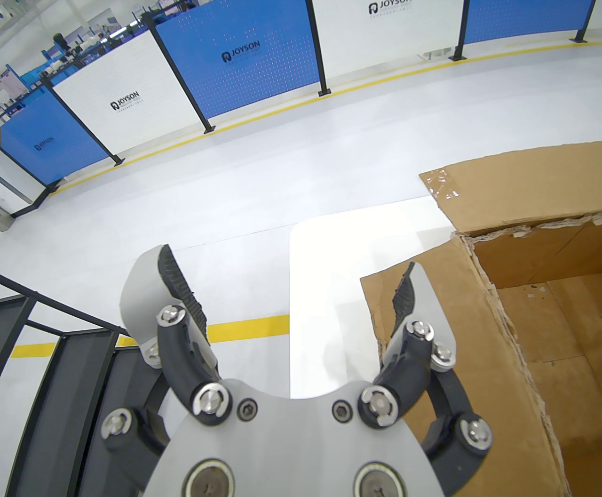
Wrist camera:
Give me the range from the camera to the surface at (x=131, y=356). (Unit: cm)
Its depth is about 114 cm.
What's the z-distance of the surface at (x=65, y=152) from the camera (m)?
It's about 2.79 m away.
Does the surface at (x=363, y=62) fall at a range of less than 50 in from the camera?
no
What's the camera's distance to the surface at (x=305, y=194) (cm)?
161 cm.
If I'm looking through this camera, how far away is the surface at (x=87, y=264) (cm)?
Looks like 182 cm.
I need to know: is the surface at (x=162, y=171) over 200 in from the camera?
no
